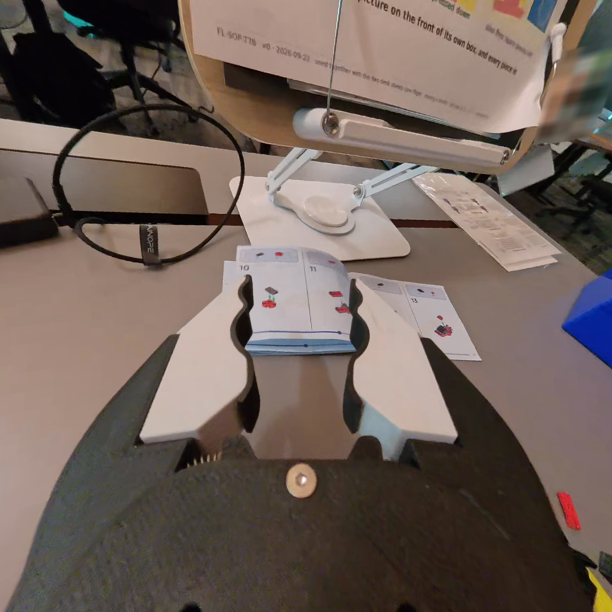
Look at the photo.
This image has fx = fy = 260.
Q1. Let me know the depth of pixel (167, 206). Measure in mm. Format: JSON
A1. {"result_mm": 278}

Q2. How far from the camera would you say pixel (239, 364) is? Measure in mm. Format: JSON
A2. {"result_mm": 81}

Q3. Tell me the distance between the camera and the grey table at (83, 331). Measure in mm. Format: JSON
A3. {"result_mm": 180}

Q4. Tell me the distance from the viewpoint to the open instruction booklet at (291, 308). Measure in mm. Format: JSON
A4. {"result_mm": 207}

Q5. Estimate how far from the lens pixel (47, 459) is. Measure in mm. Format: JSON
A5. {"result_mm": 137}

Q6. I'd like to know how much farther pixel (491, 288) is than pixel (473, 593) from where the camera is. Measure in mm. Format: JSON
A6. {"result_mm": 327}

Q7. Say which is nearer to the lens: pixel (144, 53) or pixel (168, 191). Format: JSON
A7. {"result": "pixel (168, 191)"}

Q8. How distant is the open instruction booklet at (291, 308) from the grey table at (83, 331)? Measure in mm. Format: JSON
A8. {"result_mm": 148}

